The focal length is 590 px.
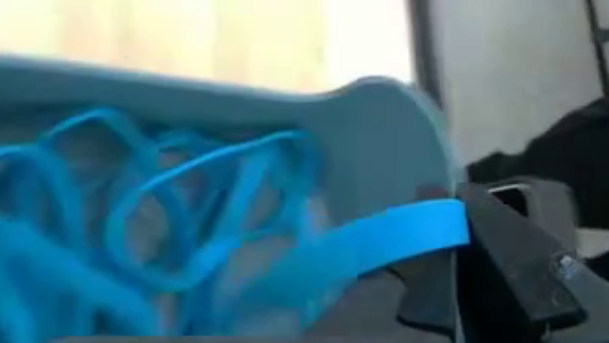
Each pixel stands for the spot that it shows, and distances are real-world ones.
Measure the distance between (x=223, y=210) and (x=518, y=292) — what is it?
12.1 centimetres

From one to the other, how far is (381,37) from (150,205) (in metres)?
0.13

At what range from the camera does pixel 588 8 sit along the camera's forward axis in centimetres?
194.0

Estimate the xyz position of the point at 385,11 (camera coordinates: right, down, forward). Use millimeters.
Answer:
(36, -70, 254)

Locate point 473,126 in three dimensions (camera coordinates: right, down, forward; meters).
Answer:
(0.437, -0.114, 1.480)

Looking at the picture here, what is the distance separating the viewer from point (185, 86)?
15.2cm

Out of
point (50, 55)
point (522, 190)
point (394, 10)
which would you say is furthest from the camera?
point (394, 10)

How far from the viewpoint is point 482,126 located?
1.50 metres

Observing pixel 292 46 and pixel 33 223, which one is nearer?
pixel 33 223

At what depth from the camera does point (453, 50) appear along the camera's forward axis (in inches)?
58.96

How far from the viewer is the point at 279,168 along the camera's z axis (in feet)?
0.62

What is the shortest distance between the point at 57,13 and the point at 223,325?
0.10 m

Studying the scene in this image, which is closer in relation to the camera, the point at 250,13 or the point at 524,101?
the point at 250,13

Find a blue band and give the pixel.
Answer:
(383, 239)

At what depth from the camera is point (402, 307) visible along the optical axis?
63mm

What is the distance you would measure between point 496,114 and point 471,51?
182mm

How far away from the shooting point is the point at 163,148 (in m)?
0.17

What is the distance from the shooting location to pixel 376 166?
17.9cm
